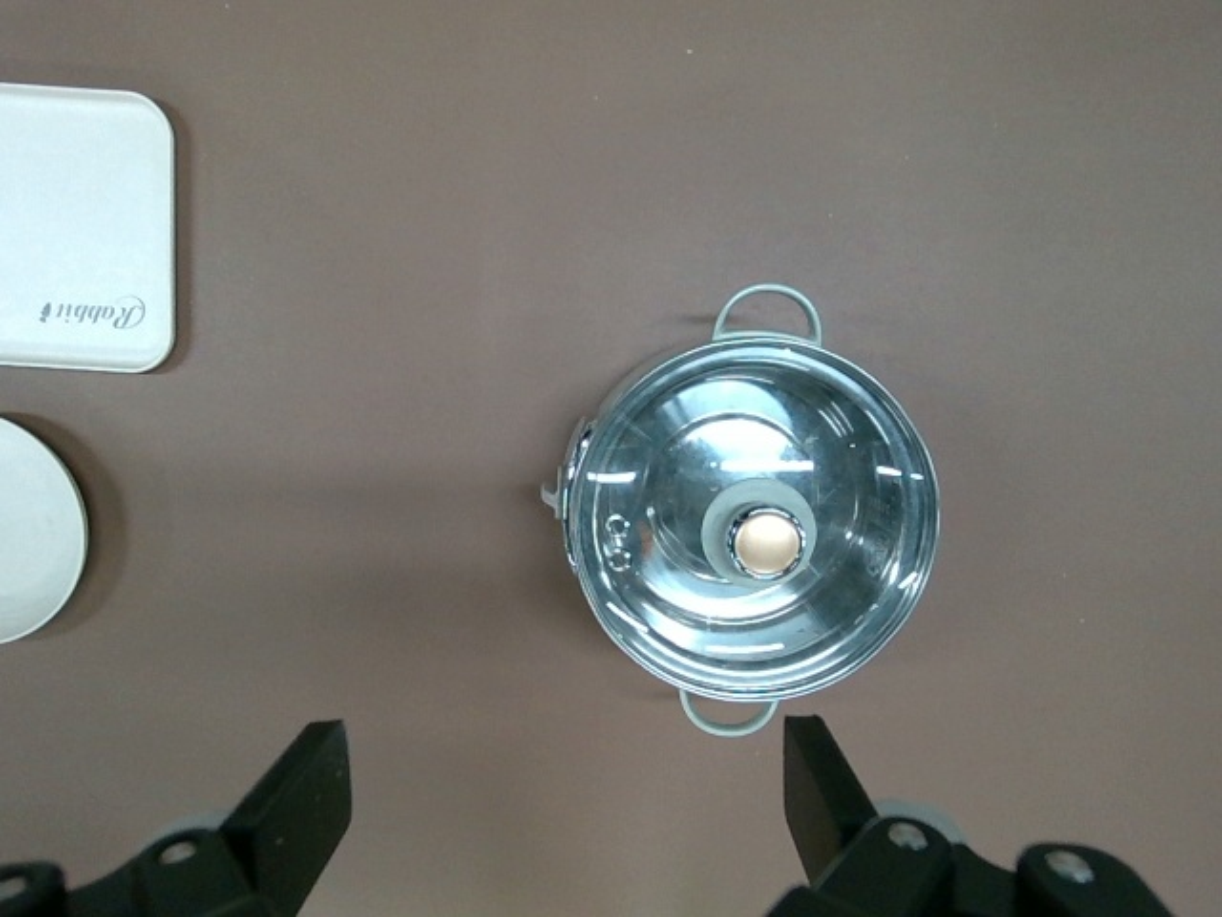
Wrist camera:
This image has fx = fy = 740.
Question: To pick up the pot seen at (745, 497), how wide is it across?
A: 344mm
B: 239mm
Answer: B

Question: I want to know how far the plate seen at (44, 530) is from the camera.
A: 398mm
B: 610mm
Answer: B

